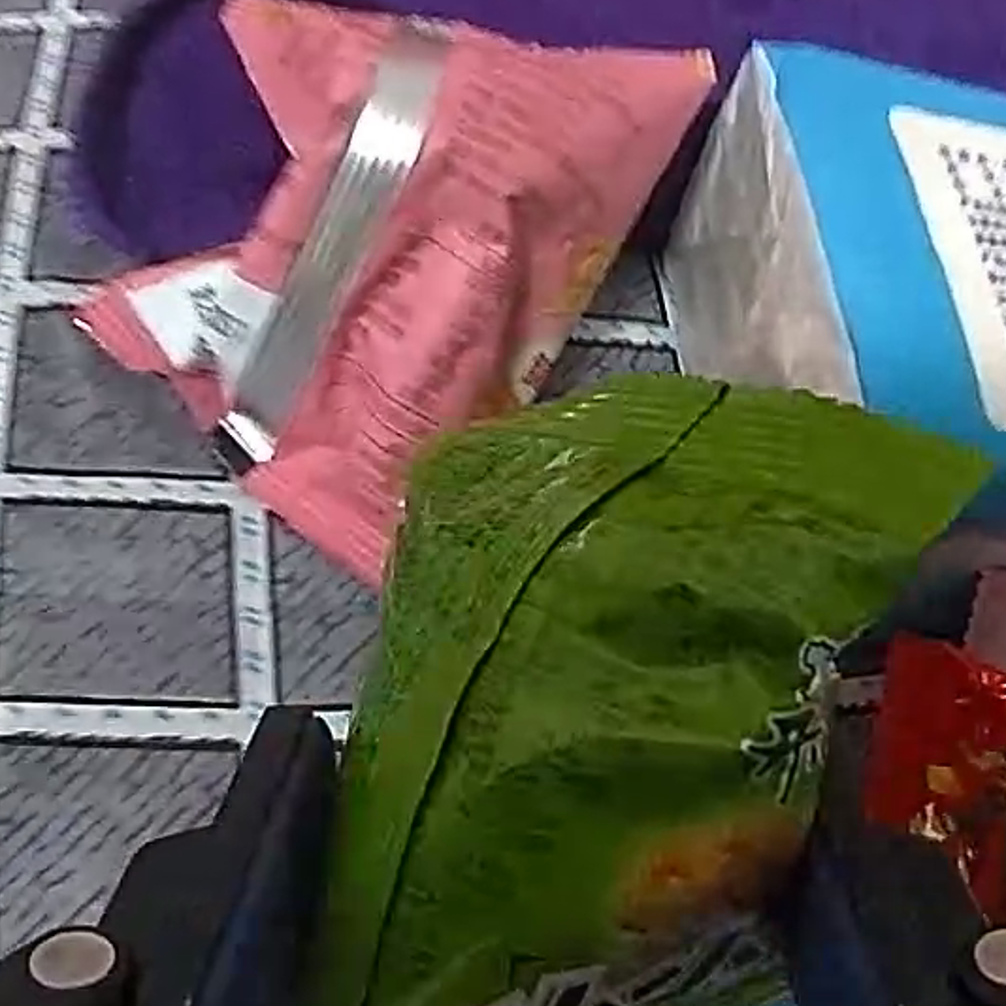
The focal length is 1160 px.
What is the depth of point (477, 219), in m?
0.157
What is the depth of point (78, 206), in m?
0.187
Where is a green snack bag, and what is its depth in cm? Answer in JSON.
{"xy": [581, 758], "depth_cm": 8.9}
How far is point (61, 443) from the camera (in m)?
0.174
